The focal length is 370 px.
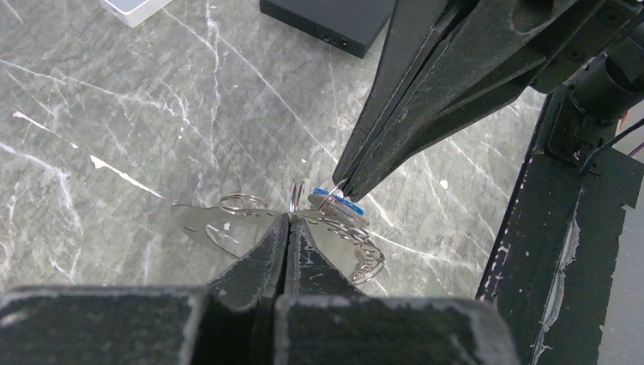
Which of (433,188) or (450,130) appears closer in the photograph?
(450,130)

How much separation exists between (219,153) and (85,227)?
0.514 ft

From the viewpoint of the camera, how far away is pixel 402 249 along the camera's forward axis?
15.32 inches

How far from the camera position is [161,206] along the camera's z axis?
38.4 cm

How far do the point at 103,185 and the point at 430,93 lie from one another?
1.270 ft

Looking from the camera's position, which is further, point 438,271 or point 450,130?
point 438,271

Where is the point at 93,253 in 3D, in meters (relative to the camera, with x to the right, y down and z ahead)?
(-0.229, 0.071, 0.359)

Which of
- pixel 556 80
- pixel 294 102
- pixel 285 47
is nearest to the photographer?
pixel 556 80

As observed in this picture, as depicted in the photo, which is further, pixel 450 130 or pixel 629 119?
pixel 629 119

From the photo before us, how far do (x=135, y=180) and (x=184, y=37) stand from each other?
20.7cm

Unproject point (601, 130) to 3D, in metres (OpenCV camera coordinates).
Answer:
(0.337, -0.062, 0.455)

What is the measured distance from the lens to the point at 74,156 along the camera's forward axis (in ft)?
1.302

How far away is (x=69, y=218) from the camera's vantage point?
37.0 cm

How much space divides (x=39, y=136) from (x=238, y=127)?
0.735 ft

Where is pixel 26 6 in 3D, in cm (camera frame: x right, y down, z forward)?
(-39.7, -23.6, 47.4)

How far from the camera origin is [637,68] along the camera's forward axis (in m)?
0.377

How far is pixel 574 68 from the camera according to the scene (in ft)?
0.416

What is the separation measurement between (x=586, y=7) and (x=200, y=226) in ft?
1.160

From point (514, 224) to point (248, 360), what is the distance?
418 millimetres

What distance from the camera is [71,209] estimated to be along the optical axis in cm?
37.4

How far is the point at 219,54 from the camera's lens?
18.45 inches

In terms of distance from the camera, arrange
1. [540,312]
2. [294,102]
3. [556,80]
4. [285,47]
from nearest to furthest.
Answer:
[556,80], [540,312], [294,102], [285,47]

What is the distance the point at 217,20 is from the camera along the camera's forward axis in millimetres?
492
